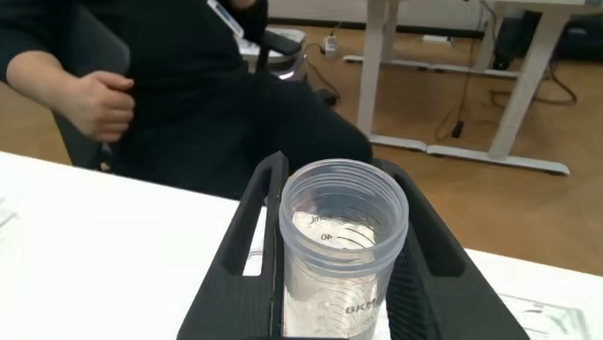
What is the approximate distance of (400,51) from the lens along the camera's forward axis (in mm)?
2611

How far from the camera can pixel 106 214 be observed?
423 mm

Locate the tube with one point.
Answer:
(343, 252)

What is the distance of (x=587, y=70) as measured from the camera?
2245 millimetres

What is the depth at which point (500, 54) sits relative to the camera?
2284 mm

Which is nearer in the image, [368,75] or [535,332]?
[535,332]

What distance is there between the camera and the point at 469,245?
1.242 m

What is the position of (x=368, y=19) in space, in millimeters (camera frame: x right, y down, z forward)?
(259, -578, 1388)

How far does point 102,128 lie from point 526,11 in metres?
2.609

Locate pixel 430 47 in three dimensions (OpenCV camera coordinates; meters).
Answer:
(0.946, -0.895, 2.641)

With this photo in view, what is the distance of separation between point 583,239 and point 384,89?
126.9 cm

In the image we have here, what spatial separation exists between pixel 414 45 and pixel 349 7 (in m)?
0.695

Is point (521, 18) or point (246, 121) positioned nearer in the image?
point (246, 121)

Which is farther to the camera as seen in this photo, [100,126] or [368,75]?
[368,75]

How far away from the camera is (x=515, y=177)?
1505 mm

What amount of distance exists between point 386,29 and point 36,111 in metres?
2.115

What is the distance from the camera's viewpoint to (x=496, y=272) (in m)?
0.347

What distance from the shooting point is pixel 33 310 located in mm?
327
